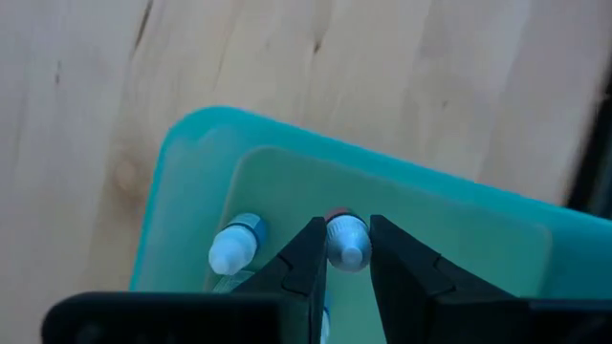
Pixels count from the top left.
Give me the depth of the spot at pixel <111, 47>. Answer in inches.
6.1 in
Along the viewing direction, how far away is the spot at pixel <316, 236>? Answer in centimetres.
8.6 cm
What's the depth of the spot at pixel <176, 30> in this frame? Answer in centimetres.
15.5 cm
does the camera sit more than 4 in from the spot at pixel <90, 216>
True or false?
true
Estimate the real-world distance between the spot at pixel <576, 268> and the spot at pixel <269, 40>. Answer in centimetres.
19.1 cm
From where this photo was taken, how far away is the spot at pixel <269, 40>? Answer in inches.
6.1 in
